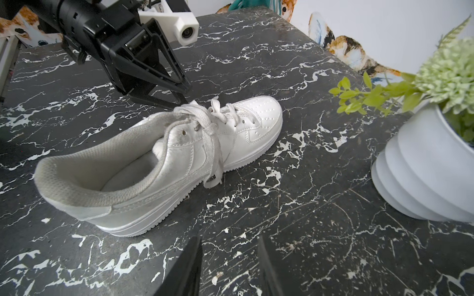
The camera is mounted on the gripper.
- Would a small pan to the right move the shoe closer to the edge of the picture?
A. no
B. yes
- B
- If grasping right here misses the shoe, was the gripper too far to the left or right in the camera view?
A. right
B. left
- A
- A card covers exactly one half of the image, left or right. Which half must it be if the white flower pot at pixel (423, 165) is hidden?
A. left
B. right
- B
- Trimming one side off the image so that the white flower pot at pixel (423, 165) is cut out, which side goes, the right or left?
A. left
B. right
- B
